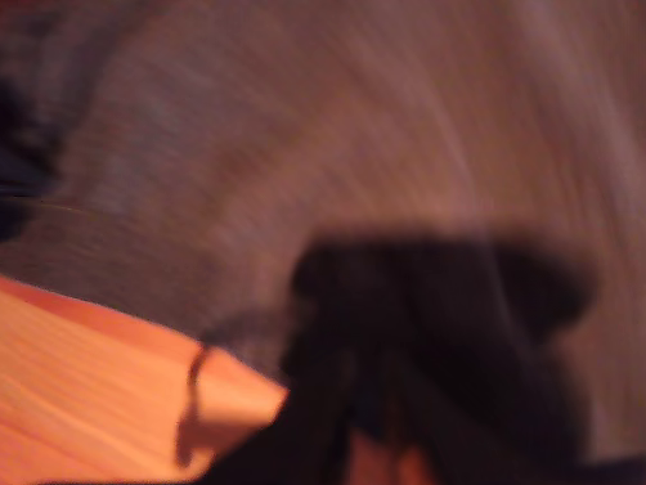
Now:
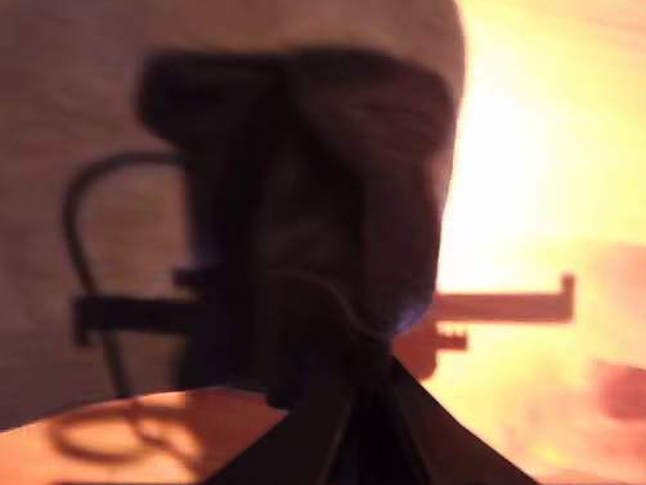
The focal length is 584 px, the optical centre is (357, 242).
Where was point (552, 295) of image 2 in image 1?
out of view
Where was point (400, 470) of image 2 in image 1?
on the gripper
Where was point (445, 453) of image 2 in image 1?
on the gripper
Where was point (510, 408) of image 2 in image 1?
out of view
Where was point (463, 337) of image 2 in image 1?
out of view
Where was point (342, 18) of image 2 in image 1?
out of view
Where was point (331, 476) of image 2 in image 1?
on the gripper
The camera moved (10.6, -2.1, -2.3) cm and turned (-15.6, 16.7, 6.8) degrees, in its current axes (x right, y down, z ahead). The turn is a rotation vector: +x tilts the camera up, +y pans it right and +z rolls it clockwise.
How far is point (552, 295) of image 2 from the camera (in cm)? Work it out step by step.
Match in image 1: out of view, so can't triangulate
Estimated depth ≈ 23.3 cm
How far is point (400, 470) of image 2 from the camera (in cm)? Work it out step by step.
Match in image 1: it moves with the camera, so can't triangulate
Estimated depth ≈ 9.5 cm
